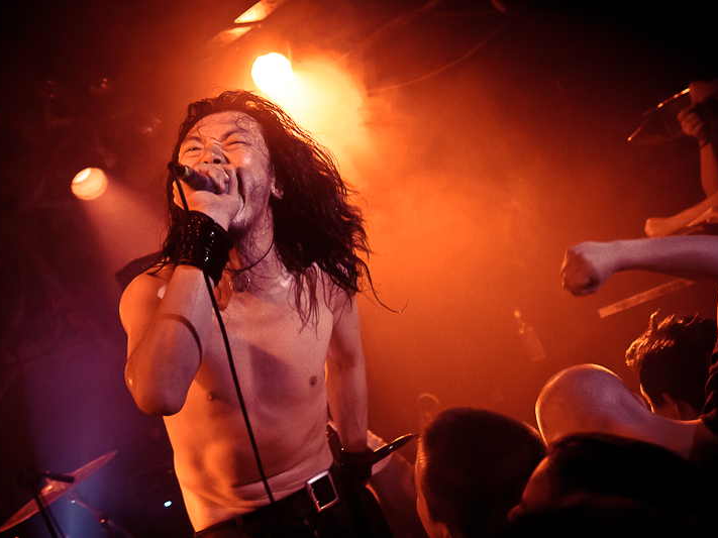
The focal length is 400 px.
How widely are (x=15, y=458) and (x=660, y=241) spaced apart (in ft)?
18.5

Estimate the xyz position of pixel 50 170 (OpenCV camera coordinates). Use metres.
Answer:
(-2.92, -0.94, 3.75)

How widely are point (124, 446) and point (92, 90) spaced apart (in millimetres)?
3636

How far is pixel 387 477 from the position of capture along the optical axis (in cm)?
189

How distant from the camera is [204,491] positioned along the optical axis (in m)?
1.46

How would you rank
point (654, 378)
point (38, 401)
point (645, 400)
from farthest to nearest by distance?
point (38, 401), point (645, 400), point (654, 378)

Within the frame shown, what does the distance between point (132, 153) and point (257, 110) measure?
2.56m

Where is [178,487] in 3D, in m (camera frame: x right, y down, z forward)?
(-1.83, 2.21, 4.00)

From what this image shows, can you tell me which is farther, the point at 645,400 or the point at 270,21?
the point at 270,21

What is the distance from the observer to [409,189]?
4.57m

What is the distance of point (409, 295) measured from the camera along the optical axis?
15.4 ft

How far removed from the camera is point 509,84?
4.01 metres

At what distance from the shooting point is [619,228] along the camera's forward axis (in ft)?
12.2

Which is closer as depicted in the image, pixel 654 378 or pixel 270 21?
pixel 654 378

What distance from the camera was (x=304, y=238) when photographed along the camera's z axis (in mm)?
2075

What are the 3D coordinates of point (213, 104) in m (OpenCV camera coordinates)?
(-0.81, -0.91, 2.19)

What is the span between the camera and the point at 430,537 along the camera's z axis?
4.01 feet

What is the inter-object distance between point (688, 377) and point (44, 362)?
17.7 ft

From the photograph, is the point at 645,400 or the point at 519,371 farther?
the point at 519,371

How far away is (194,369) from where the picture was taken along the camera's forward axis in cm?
114

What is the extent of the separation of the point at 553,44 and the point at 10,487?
22.9ft

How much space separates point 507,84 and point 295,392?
3818 mm

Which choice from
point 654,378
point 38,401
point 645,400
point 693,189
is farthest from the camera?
point 38,401
